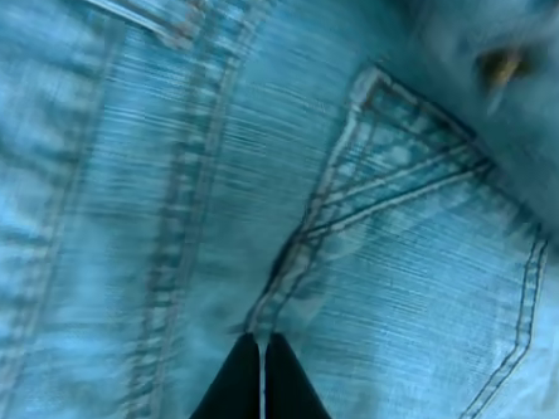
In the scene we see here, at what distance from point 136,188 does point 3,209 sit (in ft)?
0.115

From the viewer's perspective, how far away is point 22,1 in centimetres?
9.6

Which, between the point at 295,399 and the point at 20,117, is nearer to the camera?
the point at 295,399

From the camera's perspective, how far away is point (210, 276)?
129 mm

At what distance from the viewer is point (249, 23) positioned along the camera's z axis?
0.369ft

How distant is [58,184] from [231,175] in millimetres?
48

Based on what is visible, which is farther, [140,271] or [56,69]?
[140,271]

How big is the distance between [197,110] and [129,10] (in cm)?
3.0

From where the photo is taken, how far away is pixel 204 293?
0.128 meters

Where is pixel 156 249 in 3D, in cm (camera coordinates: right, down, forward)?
(-3.7, 1.2, 12.2)

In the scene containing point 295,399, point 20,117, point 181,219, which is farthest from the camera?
point 181,219

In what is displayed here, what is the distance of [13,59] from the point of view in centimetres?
9.8

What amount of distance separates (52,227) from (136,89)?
45 mm

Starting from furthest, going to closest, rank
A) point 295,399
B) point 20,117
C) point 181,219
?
point 181,219 → point 20,117 → point 295,399

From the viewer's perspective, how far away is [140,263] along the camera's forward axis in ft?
0.400

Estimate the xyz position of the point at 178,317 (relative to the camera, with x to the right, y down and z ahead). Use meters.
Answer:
(-0.032, 0.034, 0.126)

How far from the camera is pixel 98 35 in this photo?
0.102 m

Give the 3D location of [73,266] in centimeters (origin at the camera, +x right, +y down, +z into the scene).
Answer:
(-6.0, 1.6, 11.6)

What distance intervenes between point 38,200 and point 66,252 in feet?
0.053

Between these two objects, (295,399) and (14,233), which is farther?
(14,233)

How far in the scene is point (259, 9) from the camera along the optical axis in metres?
0.112

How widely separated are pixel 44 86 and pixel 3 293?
0.057 metres

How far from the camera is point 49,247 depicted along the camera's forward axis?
0.366 feet
